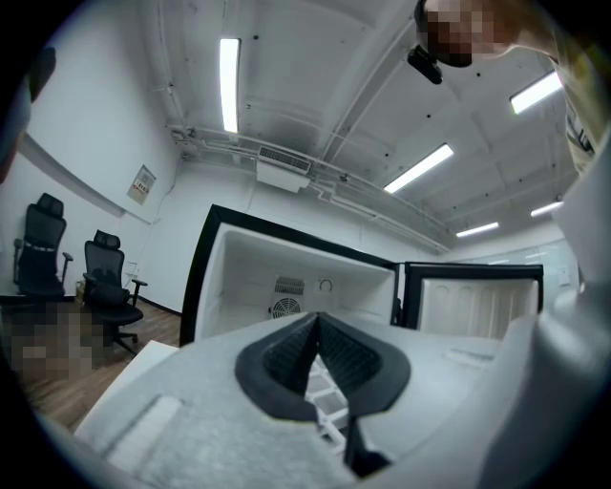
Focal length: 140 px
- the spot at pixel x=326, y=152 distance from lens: 7.8 ft
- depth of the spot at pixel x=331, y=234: 10.6 ft
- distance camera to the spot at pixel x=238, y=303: 1.1 ft
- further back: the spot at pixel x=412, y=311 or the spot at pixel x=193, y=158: the spot at pixel x=193, y=158
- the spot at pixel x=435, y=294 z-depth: 0.8 ft
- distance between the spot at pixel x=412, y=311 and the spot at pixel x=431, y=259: 19.3 ft
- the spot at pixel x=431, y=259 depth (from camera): 14.2 ft
